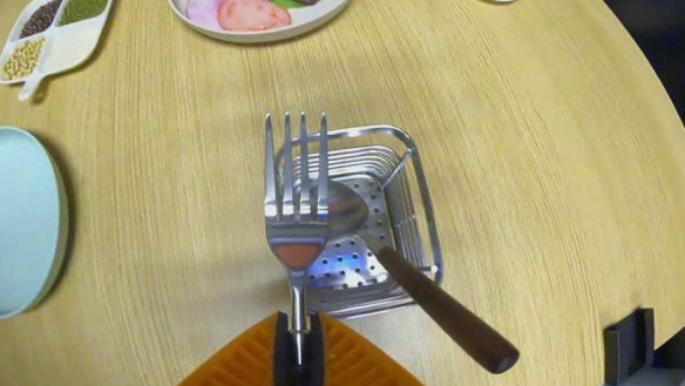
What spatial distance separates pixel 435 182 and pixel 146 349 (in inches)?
10.80

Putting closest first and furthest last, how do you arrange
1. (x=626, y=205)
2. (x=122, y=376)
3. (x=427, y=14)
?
(x=122, y=376), (x=626, y=205), (x=427, y=14)

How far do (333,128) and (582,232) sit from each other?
0.232m

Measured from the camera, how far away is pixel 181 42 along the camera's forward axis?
0.317 metres

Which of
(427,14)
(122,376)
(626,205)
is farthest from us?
(427,14)

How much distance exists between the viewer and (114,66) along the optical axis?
311mm

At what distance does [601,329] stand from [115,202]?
1.428 ft

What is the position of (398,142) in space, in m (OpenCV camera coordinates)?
(0.043, -0.044, 0.291)

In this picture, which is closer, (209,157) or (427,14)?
(209,157)

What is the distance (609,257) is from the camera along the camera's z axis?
0.272 metres

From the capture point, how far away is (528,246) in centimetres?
27.5

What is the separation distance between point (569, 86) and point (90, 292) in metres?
0.482

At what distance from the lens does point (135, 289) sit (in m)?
0.267

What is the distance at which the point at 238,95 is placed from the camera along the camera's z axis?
301 millimetres

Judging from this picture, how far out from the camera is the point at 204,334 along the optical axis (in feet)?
0.855

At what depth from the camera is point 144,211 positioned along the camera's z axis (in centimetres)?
27.9

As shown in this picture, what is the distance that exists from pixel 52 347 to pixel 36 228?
0.130 metres

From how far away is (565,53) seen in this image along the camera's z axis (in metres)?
0.322

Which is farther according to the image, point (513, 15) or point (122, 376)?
point (513, 15)

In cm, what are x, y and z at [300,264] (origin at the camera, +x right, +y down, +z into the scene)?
(-1.6, 3.2, 14.8)

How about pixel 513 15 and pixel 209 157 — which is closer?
pixel 209 157

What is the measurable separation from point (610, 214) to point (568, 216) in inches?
2.00

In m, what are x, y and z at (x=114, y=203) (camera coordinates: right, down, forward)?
(-0.188, 0.014, 0.280)
